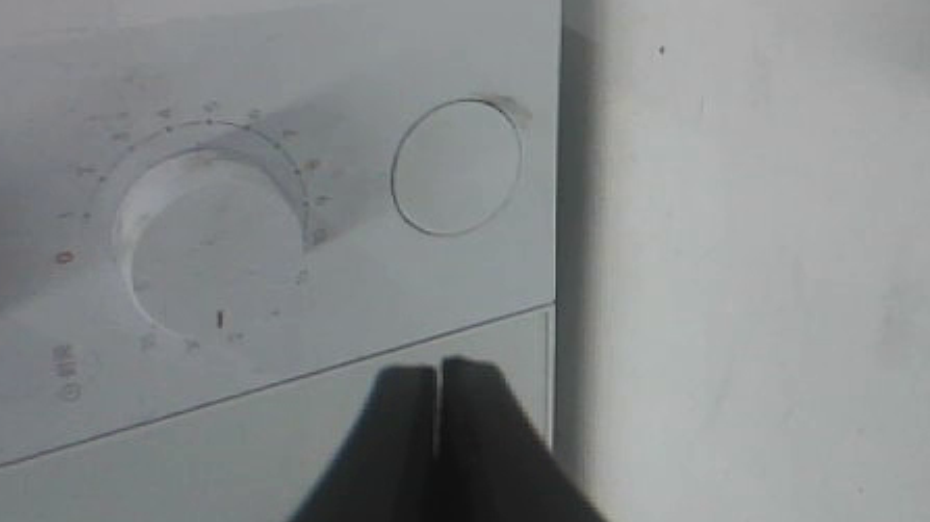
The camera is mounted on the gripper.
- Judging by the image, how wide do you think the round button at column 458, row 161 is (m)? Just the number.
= 0.034
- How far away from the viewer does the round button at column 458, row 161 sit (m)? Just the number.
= 0.250
